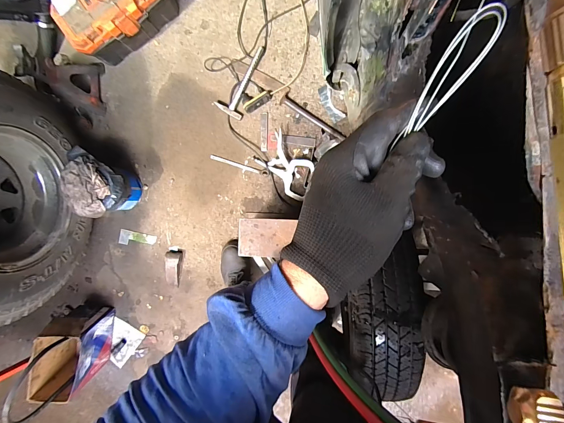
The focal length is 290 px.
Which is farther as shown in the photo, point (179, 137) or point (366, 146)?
point (179, 137)

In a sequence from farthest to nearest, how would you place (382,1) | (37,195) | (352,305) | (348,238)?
1. (37,195)
2. (352,305)
3. (382,1)
4. (348,238)

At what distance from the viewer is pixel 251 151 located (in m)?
1.184

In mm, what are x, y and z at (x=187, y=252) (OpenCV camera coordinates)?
(-397, 170, 1229)

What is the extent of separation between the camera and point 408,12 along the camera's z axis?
0.309 meters

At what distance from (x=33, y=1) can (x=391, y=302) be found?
1.562 meters

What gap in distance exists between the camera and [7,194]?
1.001m

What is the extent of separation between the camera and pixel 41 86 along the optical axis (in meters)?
1.087

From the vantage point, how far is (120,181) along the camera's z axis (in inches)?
41.03

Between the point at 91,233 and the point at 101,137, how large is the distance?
0.415m

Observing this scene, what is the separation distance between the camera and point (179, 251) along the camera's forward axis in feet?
3.999

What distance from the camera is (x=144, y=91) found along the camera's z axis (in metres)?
1.207

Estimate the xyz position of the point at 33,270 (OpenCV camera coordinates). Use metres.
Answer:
(-0.764, 0.181, 0.899)

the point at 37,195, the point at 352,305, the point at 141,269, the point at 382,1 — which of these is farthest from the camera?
the point at 141,269

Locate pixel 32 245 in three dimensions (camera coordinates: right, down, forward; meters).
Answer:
(-0.803, 0.110, 0.941)

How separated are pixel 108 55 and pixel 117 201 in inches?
23.01

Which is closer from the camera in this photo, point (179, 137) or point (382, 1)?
point (382, 1)

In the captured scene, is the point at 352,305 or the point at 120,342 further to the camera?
the point at 120,342

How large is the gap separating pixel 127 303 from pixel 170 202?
480mm

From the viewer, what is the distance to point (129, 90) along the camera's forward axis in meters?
1.216

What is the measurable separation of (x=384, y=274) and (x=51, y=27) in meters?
1.541

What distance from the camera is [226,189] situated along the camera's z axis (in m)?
1.204

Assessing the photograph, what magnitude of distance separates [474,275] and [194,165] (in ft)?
3.648
